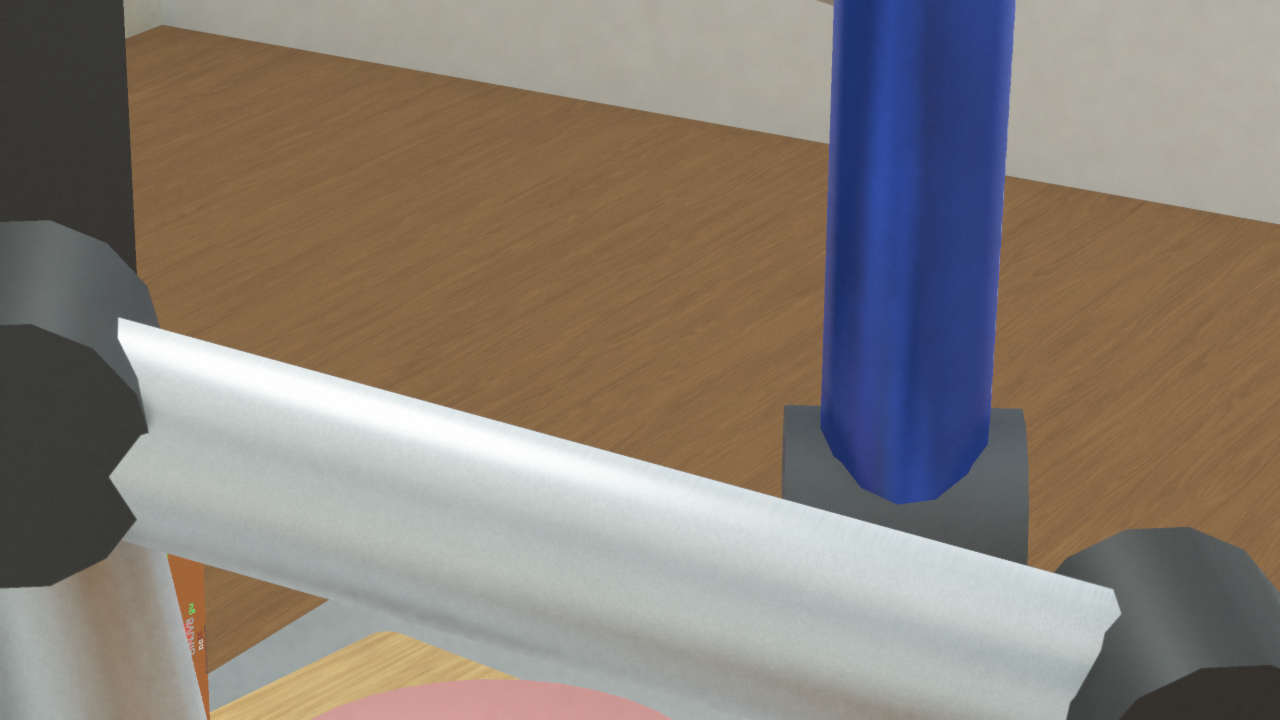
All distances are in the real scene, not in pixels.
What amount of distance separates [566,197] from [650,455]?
868mm

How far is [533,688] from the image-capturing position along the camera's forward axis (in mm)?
1805

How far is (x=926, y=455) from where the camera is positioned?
1.67 m

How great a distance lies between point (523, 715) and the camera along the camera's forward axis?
178.6 cm

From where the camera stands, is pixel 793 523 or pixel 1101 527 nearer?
pixel 793 523

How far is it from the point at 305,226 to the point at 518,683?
106.12 inches

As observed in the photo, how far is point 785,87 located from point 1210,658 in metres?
3.81

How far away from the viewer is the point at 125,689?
1151 mm

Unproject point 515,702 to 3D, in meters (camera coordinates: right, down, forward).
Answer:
(-0.063, 0.174, 1.795)

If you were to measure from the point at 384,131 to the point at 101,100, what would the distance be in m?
2.75

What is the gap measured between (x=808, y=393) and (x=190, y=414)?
285.6 cm

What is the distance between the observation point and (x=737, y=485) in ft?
12.12

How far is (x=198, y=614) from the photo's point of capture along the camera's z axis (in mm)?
1665

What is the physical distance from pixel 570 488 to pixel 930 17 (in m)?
0.52

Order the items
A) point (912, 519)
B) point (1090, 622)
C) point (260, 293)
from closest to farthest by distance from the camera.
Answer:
1. point (1090, 622)
2. point (912, 519)
3. point (260, 293)

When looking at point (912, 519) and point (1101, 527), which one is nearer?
point (912, 519)

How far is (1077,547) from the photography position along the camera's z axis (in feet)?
11.65

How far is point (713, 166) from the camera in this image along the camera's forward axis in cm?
469.5

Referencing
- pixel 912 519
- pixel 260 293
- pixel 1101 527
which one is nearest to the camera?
pixel 912 519

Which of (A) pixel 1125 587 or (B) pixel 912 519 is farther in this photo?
(B) pixel 912 519

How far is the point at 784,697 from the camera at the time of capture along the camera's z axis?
107.1 cm

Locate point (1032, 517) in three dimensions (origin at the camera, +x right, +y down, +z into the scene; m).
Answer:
(0.403, 0.162, 3.621)

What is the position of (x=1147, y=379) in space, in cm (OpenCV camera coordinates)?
(57.3, 2.2, 398.3)
